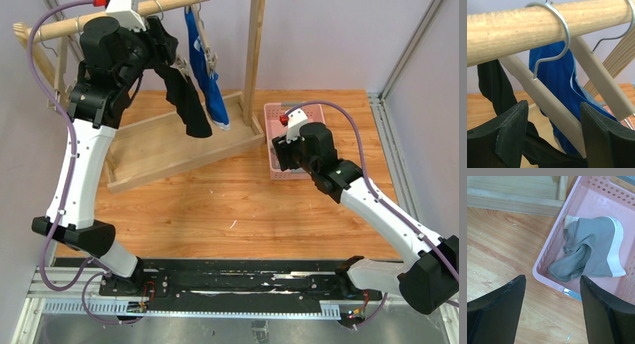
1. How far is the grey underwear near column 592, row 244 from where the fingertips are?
Approx. 17.8 cm.
